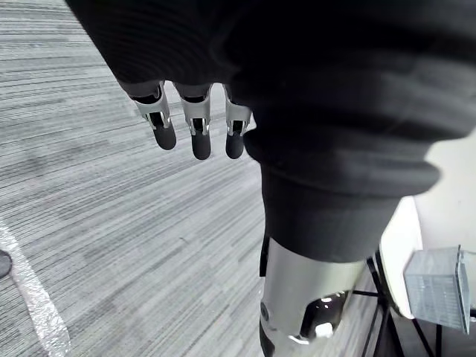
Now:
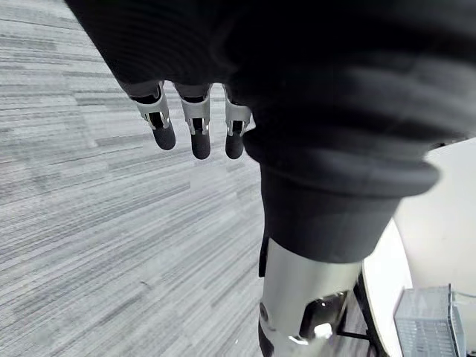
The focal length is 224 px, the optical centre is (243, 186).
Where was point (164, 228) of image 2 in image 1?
[196, 192]
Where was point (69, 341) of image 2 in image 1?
[129, 282]
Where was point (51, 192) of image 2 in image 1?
[103, 157]
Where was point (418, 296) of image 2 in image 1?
[428, 256]
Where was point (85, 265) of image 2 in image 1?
[135, 221]
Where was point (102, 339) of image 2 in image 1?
[154, 282]
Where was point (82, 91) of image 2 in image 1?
hidden
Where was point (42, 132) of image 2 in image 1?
[89, 103]
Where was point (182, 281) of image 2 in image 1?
[214, 238]
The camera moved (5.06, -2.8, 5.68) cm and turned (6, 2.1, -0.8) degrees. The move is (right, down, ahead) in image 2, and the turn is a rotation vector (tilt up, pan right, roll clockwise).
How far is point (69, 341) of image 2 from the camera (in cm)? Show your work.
Match in image 1: (129, 282)
Lens distortion: small
With the camera's turn undone = (129, 282) rotated by (-6, -2.1, 0.8) degrees = (110, 312)
Disparity in x = 110 − 69 = 41 px
Pixels from centre = 110 − 243 = -133 px
Depth = (focal length × move right − pixels from centre × move ahead) / disparity = (224 × 5.06 − (-133) × 5.68) / 41 = (1133.44 − (-755.44)) / 41 = 1888.88 / 41 = 46.1 cm
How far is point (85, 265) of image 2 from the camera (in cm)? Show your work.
Match in image 1: (135, 221)
Lens distortion: small
With the camera's turn undone = (135, 221) rotated by (-6, -2.1, 0.8) degrees = (121, 245)
Disparity in x = 121 − 85 = 36 px
Pixels from centre = 121 − 243 = -122 px
Depth = (focal length × move right − pixels from centre × move ahead) / disparity = (224 × 5.06 − (-122) × 5.68) / 36 = (1133.44 − (-692.96)) / 36 = 1826.4 / 36 = 50.7 cm
